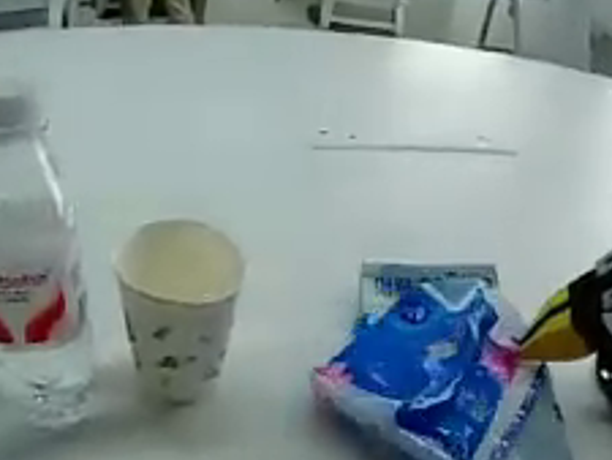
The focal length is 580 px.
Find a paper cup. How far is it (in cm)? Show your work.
Pixel: (178, 270)
Edge pixels: (153, 392), (188, 221)
Span in the image = sqrt((188 - 153)^2 + (392 - 221)^2) = 175 px
Actual span: about 9.4 cm
Distance from the camera = focal length * actual span / span in the image = 580 * 9.4 / 175 = 31.2 cm
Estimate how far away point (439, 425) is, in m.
0.296
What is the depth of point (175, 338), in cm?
26.6
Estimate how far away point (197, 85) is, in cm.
70.5
